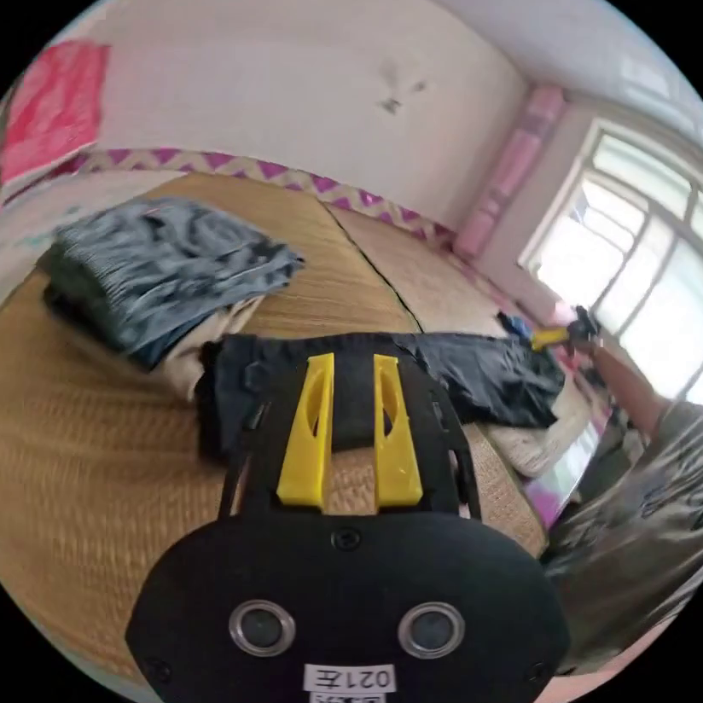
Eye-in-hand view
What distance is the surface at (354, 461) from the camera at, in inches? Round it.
It's roughly 17 inches from the lens.

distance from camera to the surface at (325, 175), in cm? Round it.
Maybe 229 centimeters.

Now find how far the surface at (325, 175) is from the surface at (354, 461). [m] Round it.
They're about 2.89 meters apart.

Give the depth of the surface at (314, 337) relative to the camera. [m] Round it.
The camera is 0.60 meters from the surface at (314, 337).

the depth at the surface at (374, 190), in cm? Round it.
Close to 258 centimeters.

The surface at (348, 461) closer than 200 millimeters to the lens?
no

